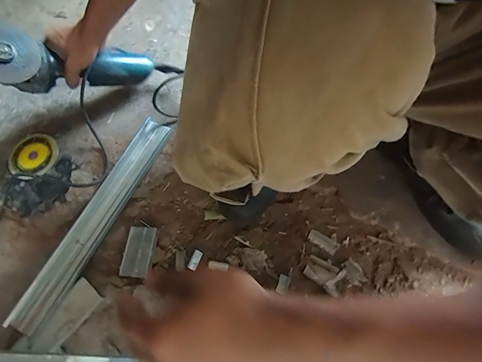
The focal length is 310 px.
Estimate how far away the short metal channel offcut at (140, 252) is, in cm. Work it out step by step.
Opposite edges: (145, 226), (132, 277)
Physical span ~ 9.2 cm
Span in pixels = sqrt((145 - 132)**2 + (277 - 226)**2) = 53 px
Depth = focal length * physical span / span in pixels = 310 * 9.2 / 53 = 53.8 cm
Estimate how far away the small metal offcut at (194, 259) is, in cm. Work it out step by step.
Opposite edges: (199, 250), (190, 270)
Physical span ~ 3.8 cm
Span in pixels = sqrt((199 - 190)**2 + (270 - 250)**2) = 22 px
Depth = focal length * physical span / span in pixels = 310 * 3.8 / 22 = 53.5 cm
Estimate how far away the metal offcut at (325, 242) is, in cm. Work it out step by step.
Opposite edges: (309, 232), (337, 250)
Physical span ~ 6.0 cm
Span in pixels = sqrt((337 - 309)**2 + (250 - 232)**2) = 33 px
Depth = focal length * physical span / span in pixels = 310 * 6.0 / 33 = 56.4 cm
